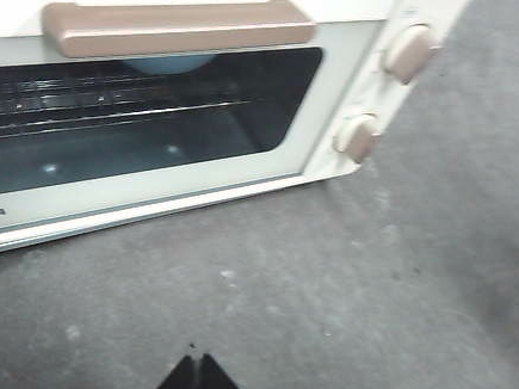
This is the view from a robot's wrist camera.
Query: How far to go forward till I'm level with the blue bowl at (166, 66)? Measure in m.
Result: 0.211 meters
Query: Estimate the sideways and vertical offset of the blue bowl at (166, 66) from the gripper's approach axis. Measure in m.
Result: 0.019 meters to the left, 0.056 meters up
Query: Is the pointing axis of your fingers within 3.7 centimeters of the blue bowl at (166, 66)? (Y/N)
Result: N
